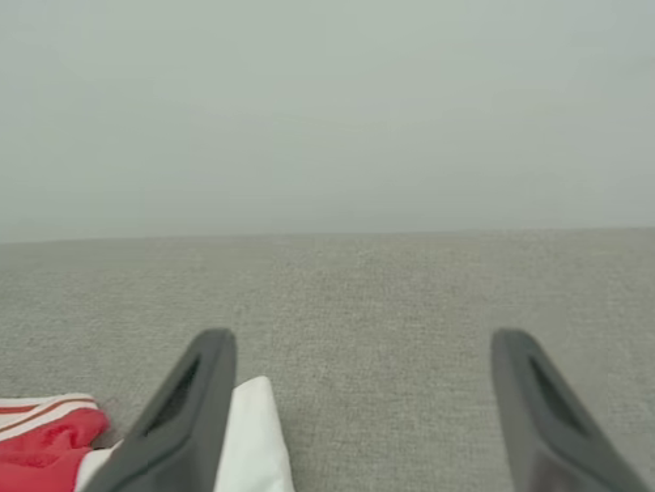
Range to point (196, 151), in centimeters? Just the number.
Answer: 65.1
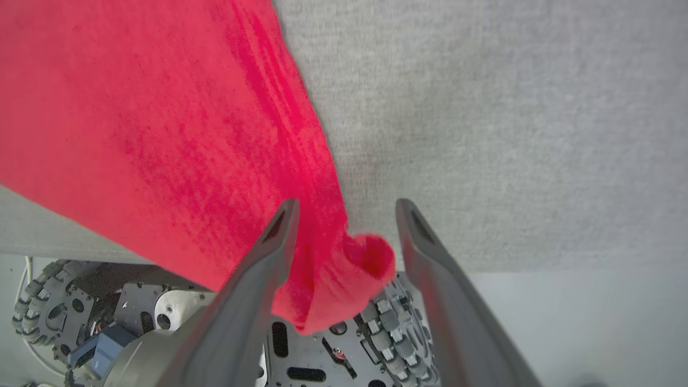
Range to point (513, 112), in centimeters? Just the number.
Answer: 10.5
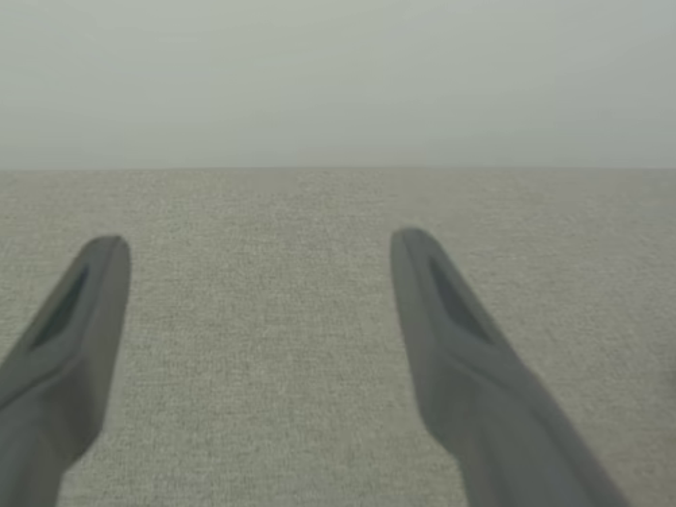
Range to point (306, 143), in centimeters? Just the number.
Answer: 63.4
